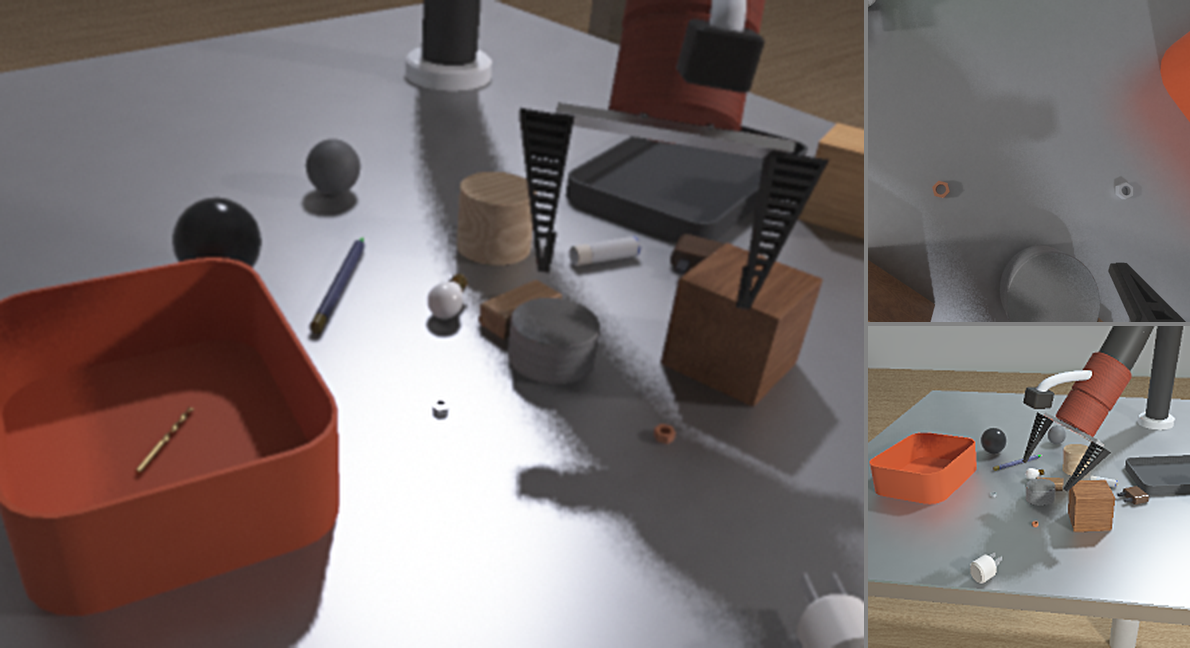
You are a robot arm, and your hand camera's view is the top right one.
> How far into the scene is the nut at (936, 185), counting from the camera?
The distance between the camera and the nut at (936, 185) comes out to 0.174 metres.
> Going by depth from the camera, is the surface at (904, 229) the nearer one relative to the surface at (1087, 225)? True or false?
True.
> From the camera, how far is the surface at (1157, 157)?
Seen from the camera, the surface at (1157, 157) lies at a depth of 0.217 metres.
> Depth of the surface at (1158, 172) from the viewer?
From the viewpoint of this photo, the surface at (1158, 172) is 0.216 metres away.
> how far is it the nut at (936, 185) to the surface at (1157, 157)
From the nut at (936, 185) to the surface at (1157, 157) it is 0.153 metres.
